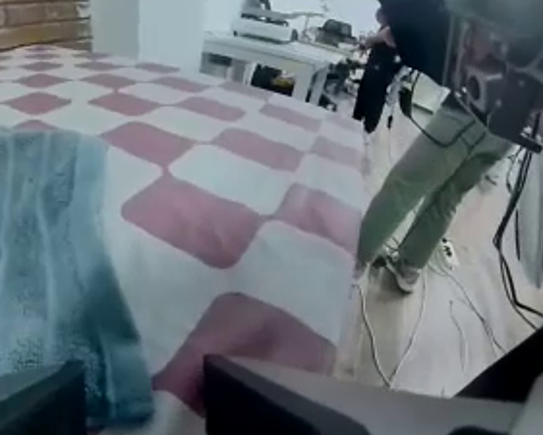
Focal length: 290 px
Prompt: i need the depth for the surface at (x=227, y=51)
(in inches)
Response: Maybe 45.0 inches.

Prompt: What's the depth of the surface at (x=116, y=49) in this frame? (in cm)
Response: The depth is 72.9 centimetres.

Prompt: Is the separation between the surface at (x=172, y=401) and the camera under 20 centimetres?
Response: Yes

